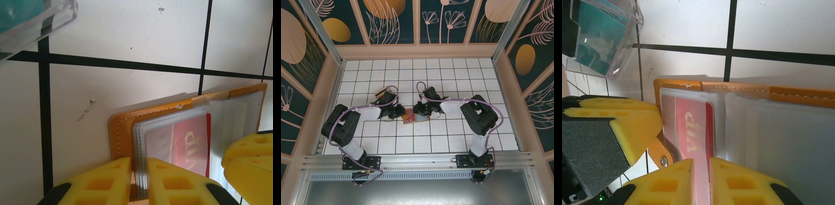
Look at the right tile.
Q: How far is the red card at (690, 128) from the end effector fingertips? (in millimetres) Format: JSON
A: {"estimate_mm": 28}
